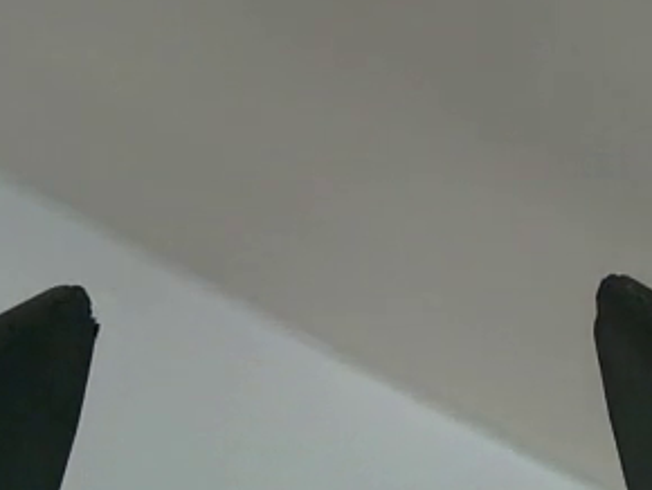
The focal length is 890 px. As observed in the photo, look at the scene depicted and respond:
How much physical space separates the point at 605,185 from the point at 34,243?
33.3 cm

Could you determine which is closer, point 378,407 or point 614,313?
point 614,313

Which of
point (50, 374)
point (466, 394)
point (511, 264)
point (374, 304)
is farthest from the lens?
point (466, 394)

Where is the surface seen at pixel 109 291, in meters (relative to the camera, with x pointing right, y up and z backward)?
(-0.126, -0.026, -0.530)

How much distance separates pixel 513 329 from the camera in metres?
0.46

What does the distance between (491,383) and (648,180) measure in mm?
192

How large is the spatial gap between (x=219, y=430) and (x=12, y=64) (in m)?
0.23

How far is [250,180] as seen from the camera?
450mm

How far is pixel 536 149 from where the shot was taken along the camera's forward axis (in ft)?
1.18

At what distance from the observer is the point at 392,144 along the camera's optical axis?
15.36 inches

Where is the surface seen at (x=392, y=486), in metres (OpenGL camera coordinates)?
(0.039, -0.140, -0.525)

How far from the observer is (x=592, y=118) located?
335mm

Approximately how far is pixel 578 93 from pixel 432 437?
0.28 meters

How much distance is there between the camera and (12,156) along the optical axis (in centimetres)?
52.0

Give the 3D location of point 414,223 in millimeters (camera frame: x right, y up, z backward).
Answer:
(43, 11, -426)

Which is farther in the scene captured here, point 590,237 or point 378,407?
point 378,407

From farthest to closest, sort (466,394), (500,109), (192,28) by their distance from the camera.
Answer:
(466,394)
(192,28)
(500,109)

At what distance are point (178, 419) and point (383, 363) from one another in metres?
0.12

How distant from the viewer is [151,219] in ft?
1.68

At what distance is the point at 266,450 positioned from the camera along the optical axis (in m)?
0.51

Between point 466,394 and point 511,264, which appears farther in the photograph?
point 466,394

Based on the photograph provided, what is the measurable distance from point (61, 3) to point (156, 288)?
7.62 inches

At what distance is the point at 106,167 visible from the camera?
19.27 inches
